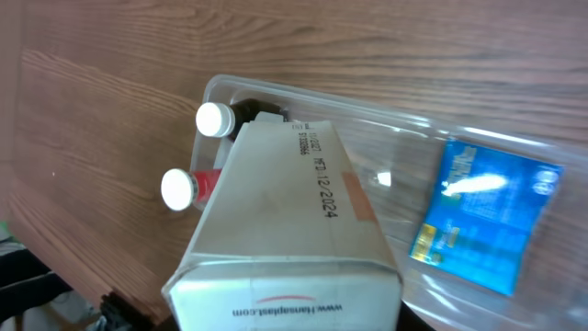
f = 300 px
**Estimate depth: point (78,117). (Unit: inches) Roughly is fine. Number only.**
22

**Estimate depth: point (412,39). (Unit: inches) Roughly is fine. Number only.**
12

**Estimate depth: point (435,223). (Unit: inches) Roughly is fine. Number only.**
10

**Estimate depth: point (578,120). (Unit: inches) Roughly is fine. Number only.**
9

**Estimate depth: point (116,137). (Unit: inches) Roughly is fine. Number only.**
20

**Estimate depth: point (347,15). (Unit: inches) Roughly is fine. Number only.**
13

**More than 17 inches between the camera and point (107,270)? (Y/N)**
Y

